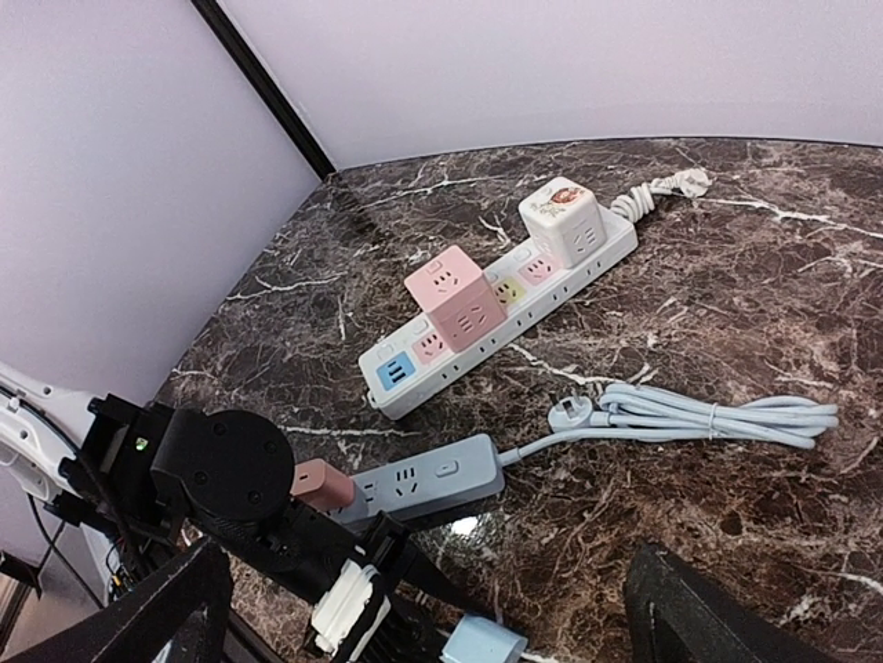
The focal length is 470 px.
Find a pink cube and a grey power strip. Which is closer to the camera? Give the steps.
Pink cube: at (451, 290), depth ~ 38.6 cm
Grey power strip: at (461, 473), depth ~ 34.7 cm
Compare the depths: 34.7 < 38.6
Answer: grey power strip
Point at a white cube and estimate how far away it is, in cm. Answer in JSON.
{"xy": [559, 214], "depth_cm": 38.4}
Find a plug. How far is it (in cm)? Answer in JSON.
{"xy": [571, 413], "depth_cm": 33.5}
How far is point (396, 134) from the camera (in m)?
0.814
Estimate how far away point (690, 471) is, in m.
0.289
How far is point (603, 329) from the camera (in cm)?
40.0
